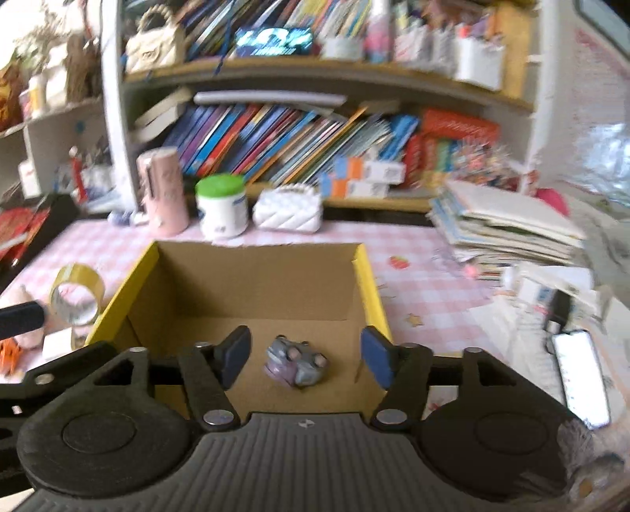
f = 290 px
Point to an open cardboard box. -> (x=370, y=283)
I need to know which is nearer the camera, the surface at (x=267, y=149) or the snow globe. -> I can't see the snow globe here.
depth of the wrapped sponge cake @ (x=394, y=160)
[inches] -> I don't see the wrapped sponge cake anywhere in the frame.
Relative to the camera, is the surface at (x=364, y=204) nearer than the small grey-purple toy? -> No
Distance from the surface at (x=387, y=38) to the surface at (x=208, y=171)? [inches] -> Roughly 19.5 inches
